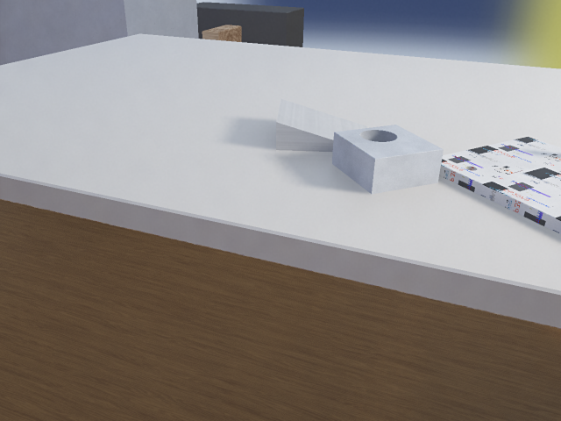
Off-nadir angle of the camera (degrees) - 63 degrees
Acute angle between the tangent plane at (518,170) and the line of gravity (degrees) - 90 degrees
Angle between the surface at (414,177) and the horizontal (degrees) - 90 degrees
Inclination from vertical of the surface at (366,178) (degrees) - 0 degrees
